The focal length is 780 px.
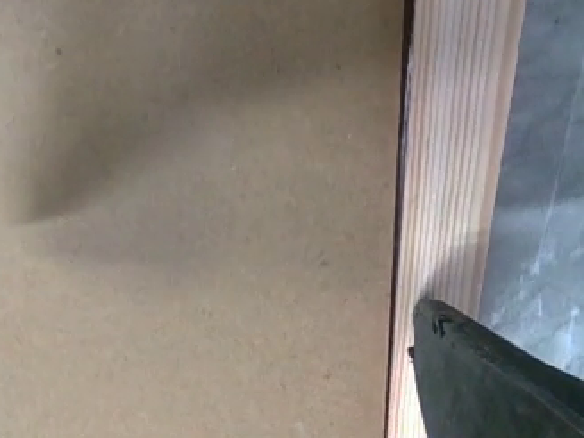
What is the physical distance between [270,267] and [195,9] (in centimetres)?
5.8

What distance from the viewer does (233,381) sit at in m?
0.188

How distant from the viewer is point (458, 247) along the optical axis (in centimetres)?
14.7

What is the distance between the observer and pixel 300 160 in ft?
0.478

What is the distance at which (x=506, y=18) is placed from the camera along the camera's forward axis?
0.119 metres

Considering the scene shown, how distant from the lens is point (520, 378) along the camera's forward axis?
10.3cm

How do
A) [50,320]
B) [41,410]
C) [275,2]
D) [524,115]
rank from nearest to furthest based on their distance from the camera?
[275,2]
[524,115]
[50,320]
[41,410]

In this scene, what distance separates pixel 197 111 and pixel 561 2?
0.065 m

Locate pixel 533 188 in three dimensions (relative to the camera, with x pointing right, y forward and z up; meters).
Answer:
(0.047, 0.158, 0.006)

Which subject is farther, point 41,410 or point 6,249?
point 41,410

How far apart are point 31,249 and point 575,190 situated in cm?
11.3

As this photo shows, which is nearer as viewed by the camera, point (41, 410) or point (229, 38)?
point (229, 38)

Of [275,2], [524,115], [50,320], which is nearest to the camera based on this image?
[275,2]

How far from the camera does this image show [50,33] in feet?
0.438

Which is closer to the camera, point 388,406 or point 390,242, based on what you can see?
point 390,242

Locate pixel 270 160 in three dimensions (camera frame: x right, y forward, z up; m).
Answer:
(-0.004, 0.146, 0.011)

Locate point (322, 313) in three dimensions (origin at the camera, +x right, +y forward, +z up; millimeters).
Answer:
(6, 170, -21)

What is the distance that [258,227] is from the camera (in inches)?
6.18

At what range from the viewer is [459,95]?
5.02 inches

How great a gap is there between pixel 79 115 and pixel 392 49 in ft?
0.192

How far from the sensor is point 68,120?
0.144 meters

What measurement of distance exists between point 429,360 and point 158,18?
76 mm

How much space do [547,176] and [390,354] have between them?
5.2 cm
